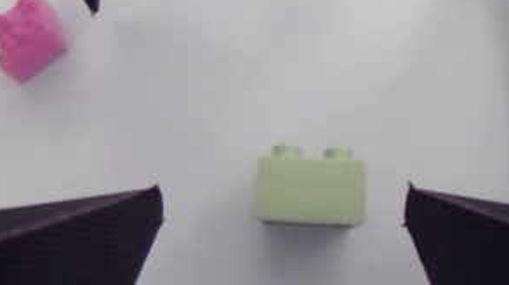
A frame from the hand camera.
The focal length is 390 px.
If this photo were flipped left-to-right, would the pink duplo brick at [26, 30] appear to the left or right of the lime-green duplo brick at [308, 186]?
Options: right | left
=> right
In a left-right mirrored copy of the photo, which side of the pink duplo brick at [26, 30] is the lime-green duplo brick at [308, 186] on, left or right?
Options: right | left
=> left
